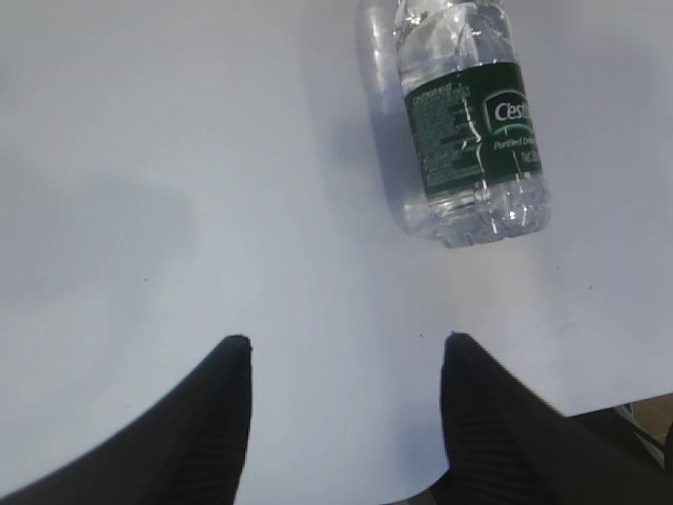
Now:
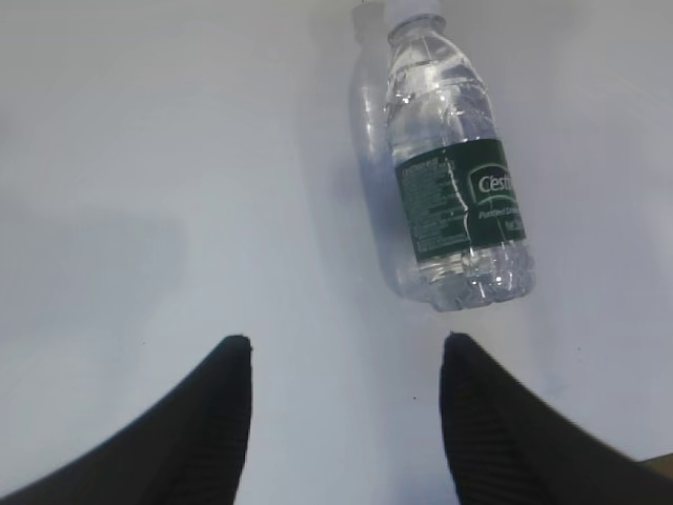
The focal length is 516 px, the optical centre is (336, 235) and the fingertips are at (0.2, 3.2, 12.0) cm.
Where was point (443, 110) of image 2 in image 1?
[457, 33]
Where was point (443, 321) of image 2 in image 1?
[452, 258]
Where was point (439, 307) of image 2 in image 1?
[448, 243]
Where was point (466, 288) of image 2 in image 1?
[478, 223]
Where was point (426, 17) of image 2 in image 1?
out of view
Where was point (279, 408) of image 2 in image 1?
[284, 346]
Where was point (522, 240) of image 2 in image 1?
[538, 172]
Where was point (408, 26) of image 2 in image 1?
out of view
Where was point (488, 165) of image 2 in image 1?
[505, 91]
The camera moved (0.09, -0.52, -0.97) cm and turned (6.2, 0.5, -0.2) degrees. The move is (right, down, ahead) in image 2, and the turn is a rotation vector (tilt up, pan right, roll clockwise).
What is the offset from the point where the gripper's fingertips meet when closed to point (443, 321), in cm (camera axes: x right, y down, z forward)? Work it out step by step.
Match in image 1: (452, 258)
Lens distortion: small
With the camera's turn undone = (452, 258) rotated by (-6.2, -0.5, 0.2) degrees = (448, 315)
Shift in y = 315 - 321 = -6 px, too small to triangulate
Depth by eye ~ 30.9 cm
Right of the camera = (x - centre x) * depth / focal length = (443 - 336) * 30.9 / 516 = 6.4 cm
Down from the camera = (y - centre y) * depth / focal length = (321 - 235) * 30.9 / 516 = 5.2 cm
From the fingertips = (right, down, depth) - fingertips = (6.4, 5.2, 30.9) - (0.2, 3.2, 12.0) = (6.2, 2.0, 18.9) cm
Is that point where the fingertips would close? no
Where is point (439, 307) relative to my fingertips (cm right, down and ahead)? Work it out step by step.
Match in image 1: (448, 243)
Lens distortion: small
With the camera's turn undone = (448, 243) rotated by (-6.2, -0.5, 0.2) degrees = (444, 299)
Shift in y = 299 - 307 = -8 px, too small to triangulate
Depth by eye ~ 27.5 cm
Right of the camera = (x - centre x) * depth / focal length = (439 - 336) * 27.5 / 516 = 5.5 cm
Down from the camera = (y - centre y) * depth / focal length = (307 - 235) * 27.5 / 516 = 3.8 cm
From the fingertips = (right, down, depth) - fingertips = (5.5, 3.8, 27.5) - (0.2, 3.2, 12.0) = (5.3, 0.6, 15.5) cm
Is that point where the fingertips would close? no
